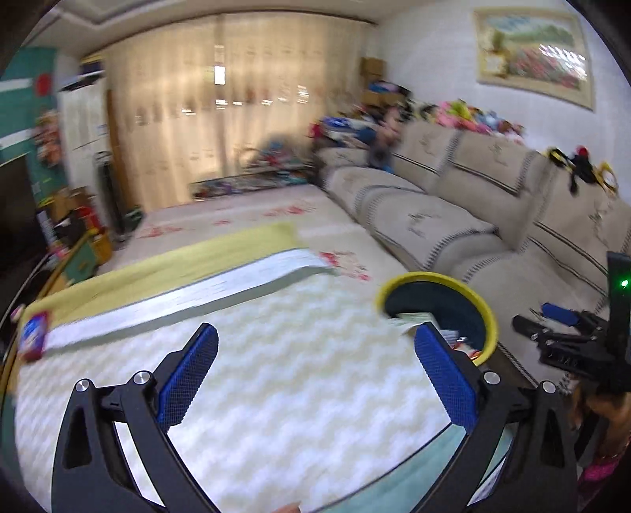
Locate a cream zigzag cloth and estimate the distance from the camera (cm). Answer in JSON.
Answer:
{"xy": [300, 316], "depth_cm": 30.7}

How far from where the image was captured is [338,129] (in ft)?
6.736

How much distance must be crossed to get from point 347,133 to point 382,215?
1.186m

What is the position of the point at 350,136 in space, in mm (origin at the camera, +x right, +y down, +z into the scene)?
(351, -1169, 2078)

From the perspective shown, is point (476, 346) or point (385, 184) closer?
point (476, 346)

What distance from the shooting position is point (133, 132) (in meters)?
1.821

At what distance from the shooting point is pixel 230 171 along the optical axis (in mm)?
2580

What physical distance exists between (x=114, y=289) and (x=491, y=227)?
1.545m

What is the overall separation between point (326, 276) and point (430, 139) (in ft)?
5.976

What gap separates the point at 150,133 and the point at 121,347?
2.701 m

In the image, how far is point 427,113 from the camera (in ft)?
5.537

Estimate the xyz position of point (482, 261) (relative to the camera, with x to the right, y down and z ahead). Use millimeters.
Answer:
(700, 7, 827)

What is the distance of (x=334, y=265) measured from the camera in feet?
4.231

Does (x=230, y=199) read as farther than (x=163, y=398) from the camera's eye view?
Yes

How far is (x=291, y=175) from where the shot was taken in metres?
2.460

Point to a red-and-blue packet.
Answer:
(34, 336)

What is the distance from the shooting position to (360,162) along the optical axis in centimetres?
200.5

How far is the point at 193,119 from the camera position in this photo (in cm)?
209.9

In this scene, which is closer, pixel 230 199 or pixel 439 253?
pixel 439 253
